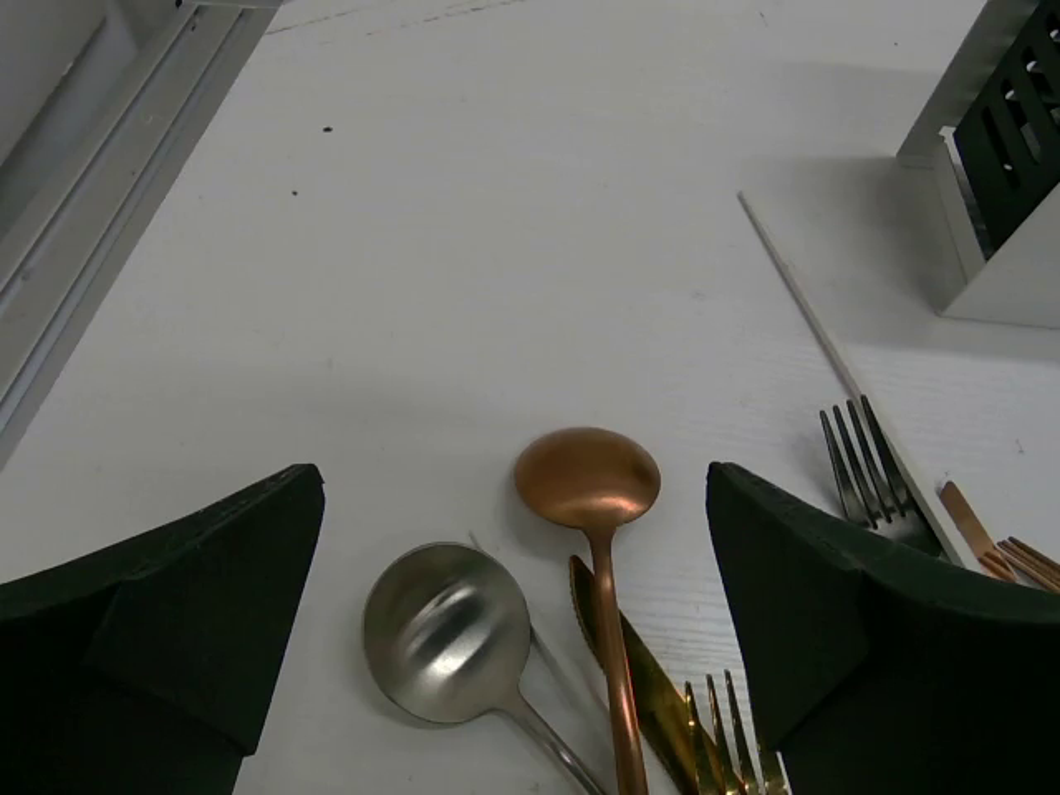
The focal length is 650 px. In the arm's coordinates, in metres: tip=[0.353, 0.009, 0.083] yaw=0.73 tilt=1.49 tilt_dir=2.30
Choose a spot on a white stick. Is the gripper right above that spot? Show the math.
White stick: pixel (828, 340)
Spot straight below the gripper: (511, 568)
Error right in the image ≈ 0.124 m
Error up in the image ≈ 0.097 m
Image right, in the arm's axes = (cos(yaw), sin(yaw)) = (cos(0.73), sin(0.73)) = (0.745, 0.667)
Image up, in the arm's axes = (-sin(yaw), cos(yaw)) = (-0.667, 0.745)
Move = error right · image right + error up · image up = 0.124 · (0.745, 0.667) + 0.097 · (-0.667, 0.745) = (0.028, 0.155) m
New position = tip + move = (0.353, 0.009) + (0.028, 0.155) = (0.381, 0.164) m
Length of the move = √(0.028² + 0.155²) = 0.158 m
Lined up (within 0.02 m)? 0.158 ≥ 0.02, so no
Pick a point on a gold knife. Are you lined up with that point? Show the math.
Gold knife: pixel (638, 679)
Spot straight below the gripper: (511, 568)
Error right in the image ≈ 0.038 m
Error up in the image ≈ -0.030 m
Image right, in the arm's axes = (cos(yaw), sin(yaw)) = (cos(0.73), sin(0.73)) = (0.745, 0.667)
Image up, in the arm's axes = (-sin(yaw), cos(yaw)) = (-0.667, 0.745)
Move = error right · image right + error up · image up = 0.038 · (0.745, 0.667) + (-0.030) · (-0.667, 0.745) = (0.048, 0.003) m
New position = tip + move = (0.353, 0.009) + (0.048, 0.003) = (0.401, 0.012) m
Length of the move = √(0.048² + 0.003²) = 0.048 m
Lined up (within 0.02 m)? 0.048 ≥ 0.02, so no
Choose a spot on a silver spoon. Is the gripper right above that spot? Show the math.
Silver spoon: pixel (434, 630)
Spot straight below the gripper: (511, 568)
Error right in the image ≈ -0.022 m
Error up in the image ≈ -0.020 m
Image right, in the arm's axes = (cos(yaw), sin(yaw)) = (cos(0.73), sin(0.73)) = (0.745, 0.667)
Image up, in the arm's axes = (-sin(yaw), cos(yaw)) = (-0.667, 0.745)
Move = error right · image right + error up · image up = -0.022 · (0.745, 0.667) + (-0.020) · (-0.667, 0.745) = (-0.003, -0.030) m
New position = tip + move = (0.353, 0.009) + (-0.003, -0.030) = (0.350, -0.021) m
Length of the move = √((-0.003)² + (-0.030)²) = 0.030 m
Lined up (within 0.02 m)? 0.030 ≥ 0.02, so no
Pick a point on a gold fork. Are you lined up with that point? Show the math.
Gold fork: pixel (721, 746)
Spot straight below the gripper: (511, 568)
Error right in the image ≈ 0.060 m
Error up in the image ≈ -0.047 m
Image right, in the arm's axes = (cos(yaw), sin(yaw)) = (cos(0.73), sin(0.73)) = (0.745, 0.667)
Image up, in the arm's axes = (-sin(yaw), cos(yaw)) = (-0.667, 0.745)
Move = error right · image right + error up · image up = 0.060 · (0.745, 0.667) + (-0.047) · (-0.667, 0.745) = (0.076, 0.005) m
New position = tip + move = (0.353, 0.009) + (0.076, 0.005) = (0.429, 0.014) m
Length of the move = √(0.076² + 0.005²) = 0.076 m
Lined up (within 0.02 m)? 0.076 ≥ 0.02, so no
